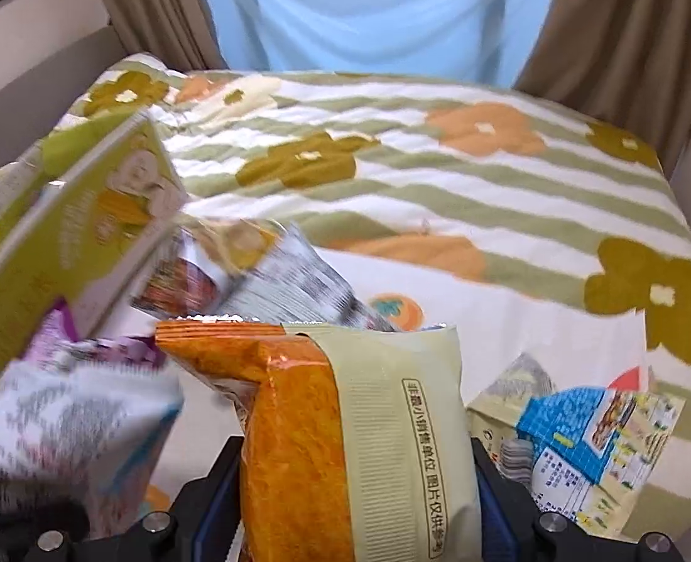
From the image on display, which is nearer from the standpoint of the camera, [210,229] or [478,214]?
[210,229]

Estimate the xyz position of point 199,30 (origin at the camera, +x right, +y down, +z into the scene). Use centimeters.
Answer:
(-55.8, -101.1, 120.4)

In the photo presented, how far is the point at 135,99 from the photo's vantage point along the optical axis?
1040mm

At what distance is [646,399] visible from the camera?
0.471ft

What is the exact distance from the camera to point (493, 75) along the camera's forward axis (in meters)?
1.137

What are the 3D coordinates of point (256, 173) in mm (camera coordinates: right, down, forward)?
(-177, -221, 747)

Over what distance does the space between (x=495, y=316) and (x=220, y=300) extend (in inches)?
7.42

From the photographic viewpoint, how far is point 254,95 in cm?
99.2

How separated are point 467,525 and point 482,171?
28.07 inches

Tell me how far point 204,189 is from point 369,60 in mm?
886

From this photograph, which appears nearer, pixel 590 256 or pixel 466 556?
pixel 466 556

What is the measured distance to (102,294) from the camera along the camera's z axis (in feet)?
0.963

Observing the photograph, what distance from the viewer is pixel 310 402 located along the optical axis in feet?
0.288

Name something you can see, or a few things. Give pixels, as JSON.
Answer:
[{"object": "curtains", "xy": [622, 13]}]

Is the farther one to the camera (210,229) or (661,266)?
(661,266)

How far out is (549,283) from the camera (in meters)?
0.500

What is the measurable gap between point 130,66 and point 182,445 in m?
1.442

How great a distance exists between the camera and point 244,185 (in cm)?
73.2
